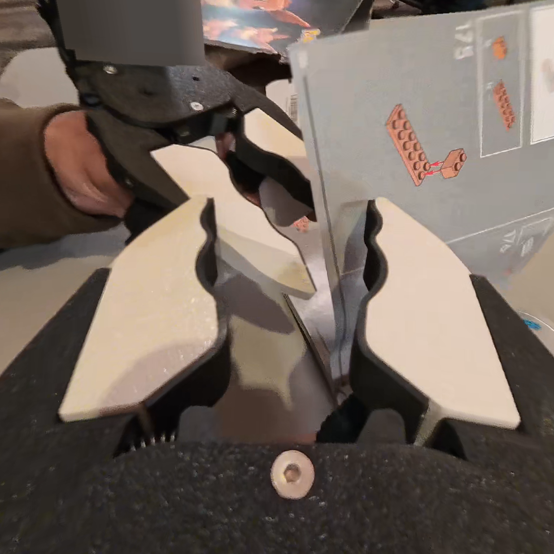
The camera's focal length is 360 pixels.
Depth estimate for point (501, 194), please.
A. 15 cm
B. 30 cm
A
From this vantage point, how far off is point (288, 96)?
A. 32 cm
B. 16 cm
A
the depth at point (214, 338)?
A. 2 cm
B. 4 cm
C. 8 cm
C
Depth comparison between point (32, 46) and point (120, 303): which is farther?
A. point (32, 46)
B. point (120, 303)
A
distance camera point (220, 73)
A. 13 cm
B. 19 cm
B
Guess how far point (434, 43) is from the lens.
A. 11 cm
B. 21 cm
A
